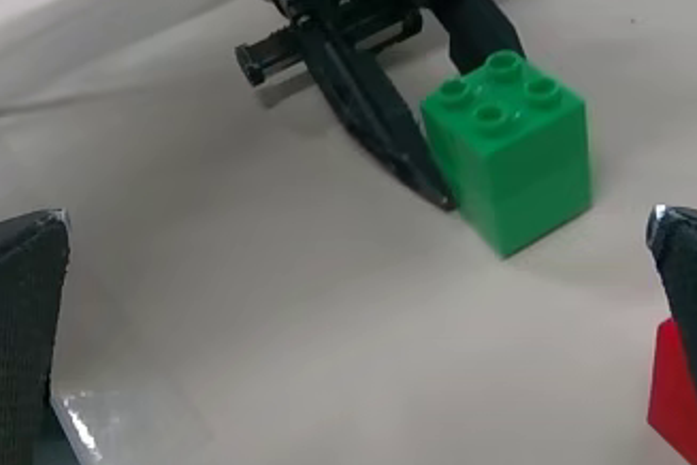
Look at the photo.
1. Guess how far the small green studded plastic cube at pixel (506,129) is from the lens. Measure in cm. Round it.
20 cm
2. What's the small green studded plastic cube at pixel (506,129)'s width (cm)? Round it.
4 cm
